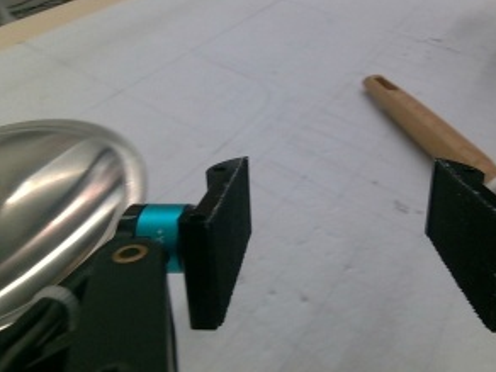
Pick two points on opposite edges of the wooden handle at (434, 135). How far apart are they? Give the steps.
Actual size ≈ 1.9 cm
Edges: (424, 148), (445, 123)
Size in the image = √((445 - 424)² + (148 - 123)²) = 33 px
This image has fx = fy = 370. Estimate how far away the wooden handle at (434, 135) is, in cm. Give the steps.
Distance = focal length × actual size / size in the image = 370 × 1.9 / 33 = 21.3 cm
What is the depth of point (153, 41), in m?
0.319
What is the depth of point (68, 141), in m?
0.215
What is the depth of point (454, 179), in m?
0.091
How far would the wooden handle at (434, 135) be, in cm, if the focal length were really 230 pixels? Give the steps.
Distance = focal length × actual size / size in the image = 230 × 1.9 / 33 = 13.2 cm
